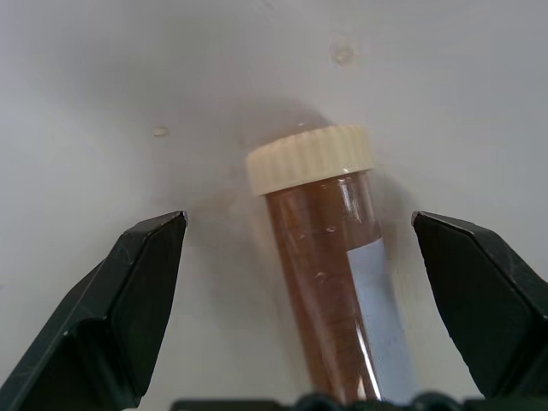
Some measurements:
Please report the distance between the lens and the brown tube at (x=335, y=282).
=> 86 mm
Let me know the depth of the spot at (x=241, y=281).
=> 107 mm
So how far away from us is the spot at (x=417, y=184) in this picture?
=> 108 mm
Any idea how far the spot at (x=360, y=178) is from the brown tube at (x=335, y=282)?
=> 28 mm
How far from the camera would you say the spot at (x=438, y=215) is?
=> 98 mm
